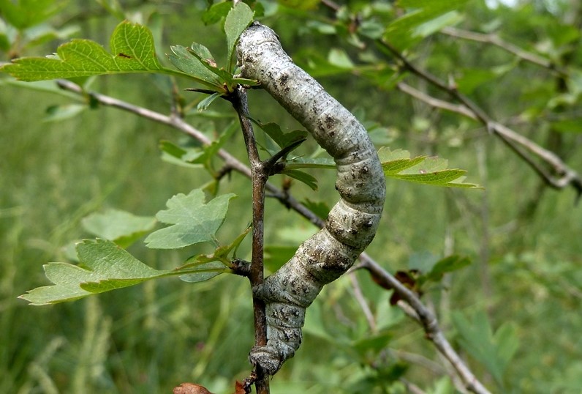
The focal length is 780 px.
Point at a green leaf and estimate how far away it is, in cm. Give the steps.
Pixel: (92, 273)
Endpoints: (20, 296), (174, 273)
Span in pixels = √((174 - 20)² + (296 - 273)²) = 156 px
Actual span ≈ 1.8 cm
Distance = focal length × actual span / span in pixels = 780 × 1.8 / 156 = 9.0 cm
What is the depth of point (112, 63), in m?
0.089
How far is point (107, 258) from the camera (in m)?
0.092
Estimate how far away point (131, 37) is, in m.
0.089
